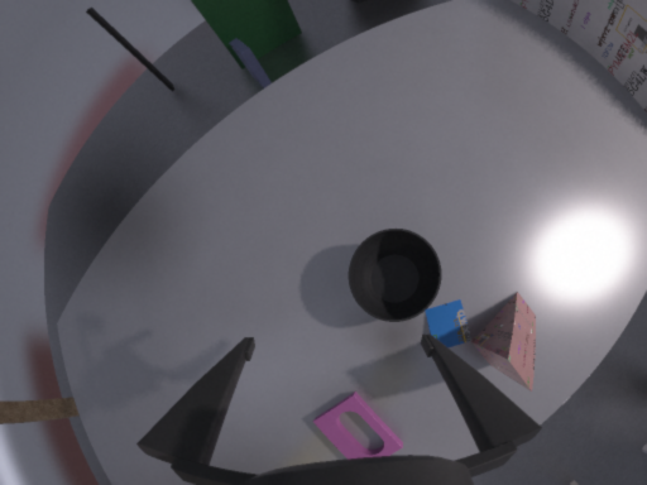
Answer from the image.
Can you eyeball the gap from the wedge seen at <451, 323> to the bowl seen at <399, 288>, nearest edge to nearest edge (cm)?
2
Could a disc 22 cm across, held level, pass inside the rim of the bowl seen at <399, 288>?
No.
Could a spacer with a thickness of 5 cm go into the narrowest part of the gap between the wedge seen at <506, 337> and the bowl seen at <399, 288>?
Yes.
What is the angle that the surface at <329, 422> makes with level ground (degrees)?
1
